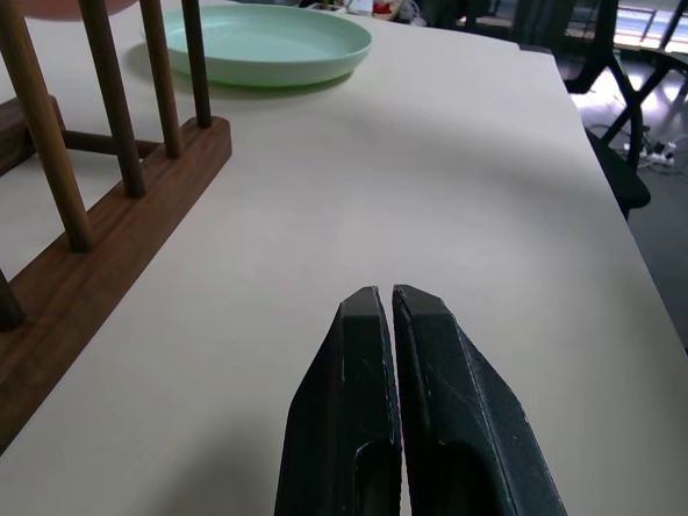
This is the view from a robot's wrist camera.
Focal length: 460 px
Input: Which is farther out, the surface at (138, 285) or the surface at (603, 196)?
Output: surface at (603, 196)
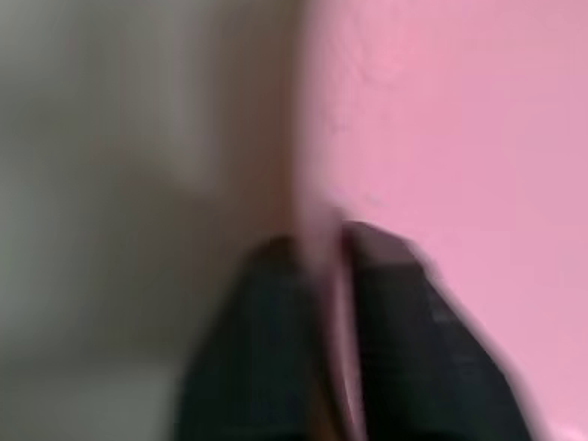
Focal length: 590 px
Input: Which is farther out, the surface at (297, 335) or the surface at (369, 77)?
Output: surface at (369, 77)
